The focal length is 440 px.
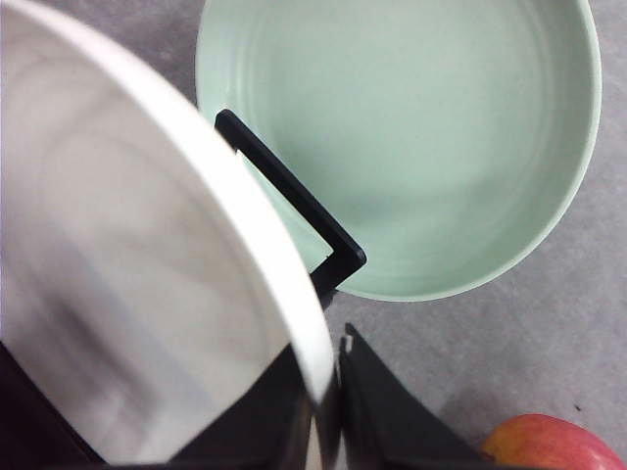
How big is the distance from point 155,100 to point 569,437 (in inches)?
10.28

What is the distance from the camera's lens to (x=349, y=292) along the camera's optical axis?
261mm

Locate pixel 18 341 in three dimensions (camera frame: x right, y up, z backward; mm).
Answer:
(-127, -44, -185)

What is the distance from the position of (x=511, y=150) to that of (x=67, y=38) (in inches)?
6.94

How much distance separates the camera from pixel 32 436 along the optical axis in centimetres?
17.1

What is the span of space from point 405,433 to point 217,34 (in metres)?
0.232

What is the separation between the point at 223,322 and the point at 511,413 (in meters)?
0.238

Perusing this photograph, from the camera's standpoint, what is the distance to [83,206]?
160 millimetres

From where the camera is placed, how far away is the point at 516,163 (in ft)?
0.665

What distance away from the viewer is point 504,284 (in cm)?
33.4

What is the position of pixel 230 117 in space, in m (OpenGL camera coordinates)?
(-0.050, 0.061, -0.232)

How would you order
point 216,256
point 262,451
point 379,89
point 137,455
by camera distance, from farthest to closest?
point 379,89, point 137,455, point 216,256, point 262,451

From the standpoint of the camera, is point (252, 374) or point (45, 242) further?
point (45, 242)

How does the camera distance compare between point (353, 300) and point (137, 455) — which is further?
point (353, 300)

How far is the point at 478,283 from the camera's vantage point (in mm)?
222

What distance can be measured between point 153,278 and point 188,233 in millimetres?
28

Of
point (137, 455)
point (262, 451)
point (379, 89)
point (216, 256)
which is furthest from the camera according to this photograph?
point (379, 89)

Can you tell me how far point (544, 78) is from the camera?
185 millimetres

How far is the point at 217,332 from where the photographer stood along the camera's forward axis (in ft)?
0.493

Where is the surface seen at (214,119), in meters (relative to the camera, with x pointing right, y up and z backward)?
(-0.064, 0.065, -0.253)

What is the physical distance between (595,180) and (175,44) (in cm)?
36.5

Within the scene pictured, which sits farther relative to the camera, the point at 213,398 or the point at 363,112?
the point at 363,112

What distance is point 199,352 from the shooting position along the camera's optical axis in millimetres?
156
